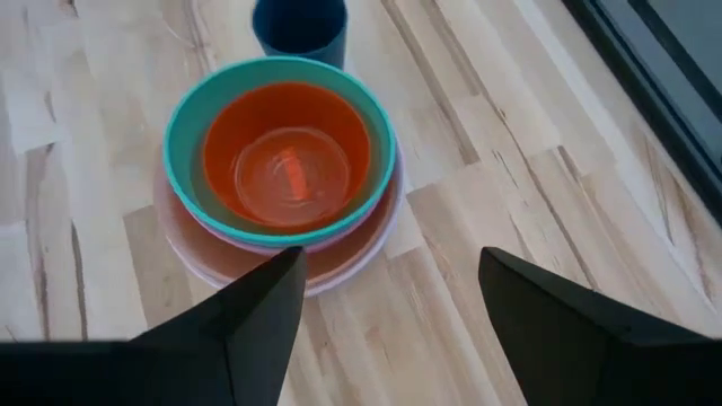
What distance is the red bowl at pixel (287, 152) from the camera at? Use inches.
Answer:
about 12.1 in
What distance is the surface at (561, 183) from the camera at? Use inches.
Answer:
about 14.4 in
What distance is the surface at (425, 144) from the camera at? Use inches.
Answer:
about 14.8 in
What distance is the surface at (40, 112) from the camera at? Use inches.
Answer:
about 15.2 in
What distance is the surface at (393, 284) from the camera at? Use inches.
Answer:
about 13.2 in
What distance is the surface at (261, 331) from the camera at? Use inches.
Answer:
about 2.8 in
